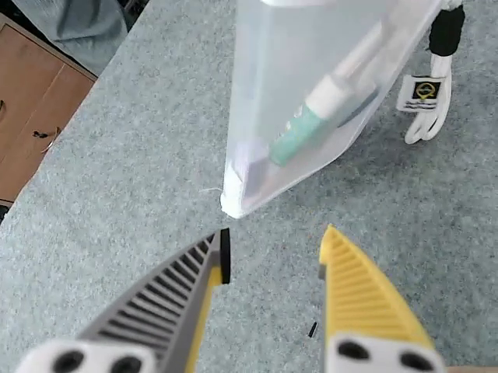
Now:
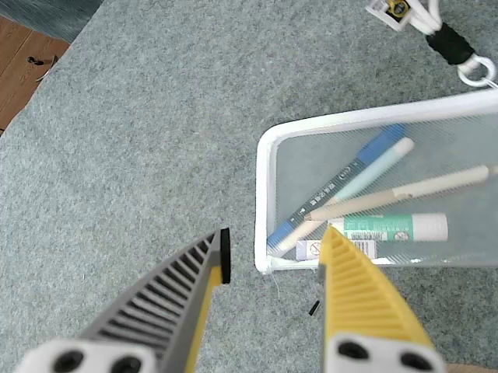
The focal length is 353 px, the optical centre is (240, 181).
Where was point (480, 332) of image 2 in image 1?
[468, 334]
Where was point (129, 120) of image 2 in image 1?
[128, 176]
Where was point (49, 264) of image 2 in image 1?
[62, 321]
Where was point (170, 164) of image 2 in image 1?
[168, 211]
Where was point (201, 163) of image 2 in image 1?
[195, 207]
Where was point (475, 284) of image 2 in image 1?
[455, 286]
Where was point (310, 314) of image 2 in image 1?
[310, 336]
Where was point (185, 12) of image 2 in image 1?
[170, 78]
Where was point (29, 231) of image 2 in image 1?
[42, 291]
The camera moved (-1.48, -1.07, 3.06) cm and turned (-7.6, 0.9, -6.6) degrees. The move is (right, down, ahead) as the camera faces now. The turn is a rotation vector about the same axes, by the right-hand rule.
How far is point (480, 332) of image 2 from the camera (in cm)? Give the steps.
In image 1: (468, 334)
Lens distortion: small
With the camera's turn undone = (468, 334) rotated by (7.6, -0.9, 6.6) degrees = (434, 303)
Parallax in x = 434 - 480 = -46 px
Pixels from centre = 434 - 240 = 194 px
Depth = (focal length * move right - pixels from centre * move ahead) / parallax = (353 * (-1.48) - 194 * 3.06) / (-46) = (-522.44 - 593.64) / (-46) = -1116.08 / (-46) = 24.3 cm
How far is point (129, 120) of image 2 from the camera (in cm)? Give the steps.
In image 1: (128, 176)
Lens distortion: small
With the camera's turn undone = (128, 176) rotated by (7.6, -0.9, 6.6) degrees = (124, 115)
Parallax in x = 124 - 129 = -5 px, too small to triangulate
Depth ≈ 39.5 cm
